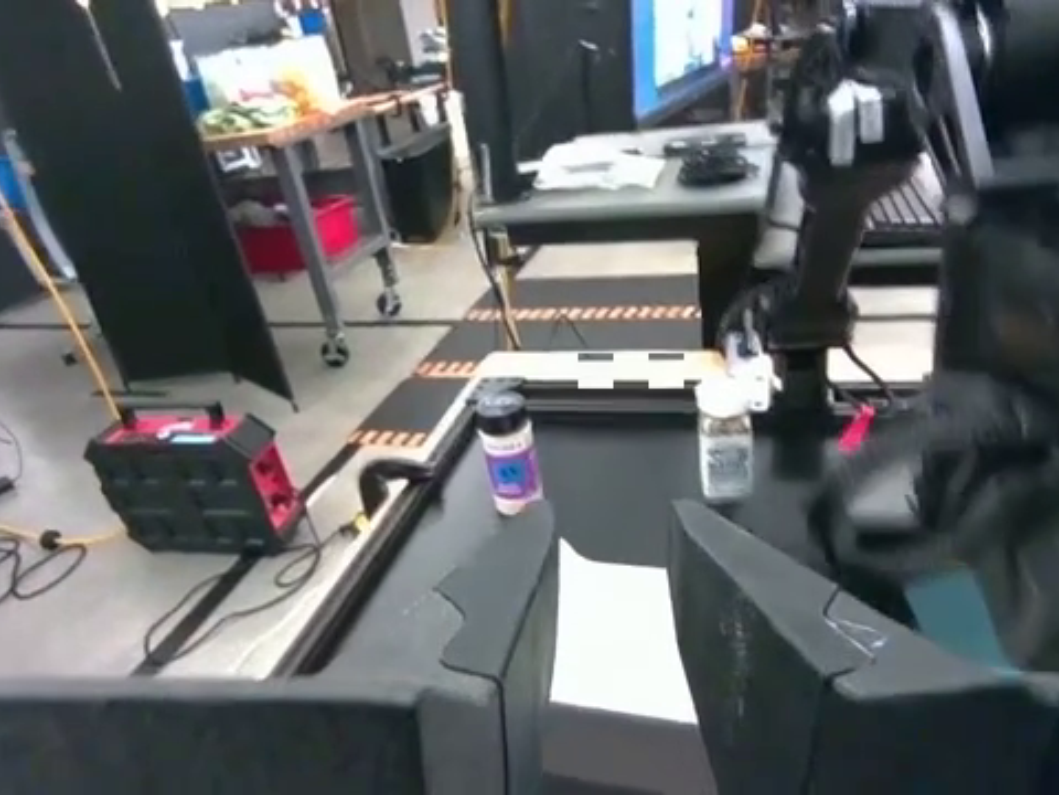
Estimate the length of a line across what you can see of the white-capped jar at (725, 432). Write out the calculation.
Physical size ≈ 10.9 cm
Endpoints: (722, 378), (729, 499)
Apparent size = √((729 − 722)² + (499 − 378)²) = 121 px
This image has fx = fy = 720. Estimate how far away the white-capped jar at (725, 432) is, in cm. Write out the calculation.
Depth = focal length × physical size / apparent size = 720 × 10.9 / 121 = 64.9 cm
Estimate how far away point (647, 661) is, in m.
0.414
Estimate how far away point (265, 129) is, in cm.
273.6
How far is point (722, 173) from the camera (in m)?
1.069
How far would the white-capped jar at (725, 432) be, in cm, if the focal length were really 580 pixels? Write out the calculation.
Depth = focal length × physical size / apparent size = 580 × 10.9 / 121 = 52.2 cm
